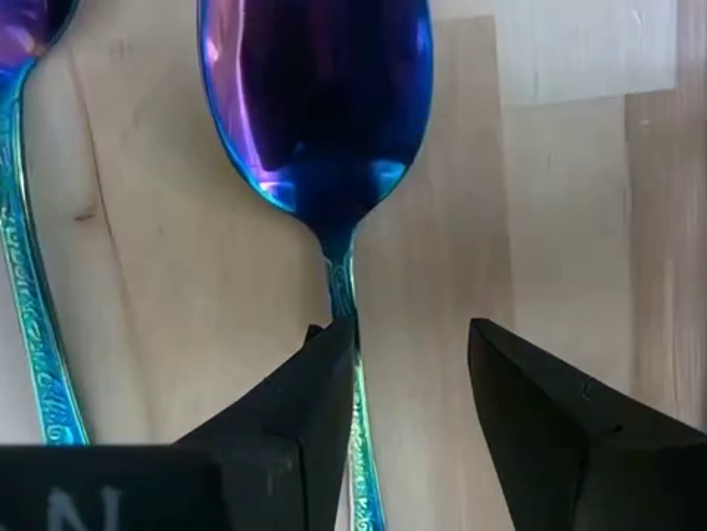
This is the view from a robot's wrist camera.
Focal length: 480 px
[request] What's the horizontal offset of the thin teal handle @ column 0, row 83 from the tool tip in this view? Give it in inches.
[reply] Left: 3.1 in
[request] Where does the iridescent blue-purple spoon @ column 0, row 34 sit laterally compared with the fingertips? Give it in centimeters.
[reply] Left: 7.6 cm
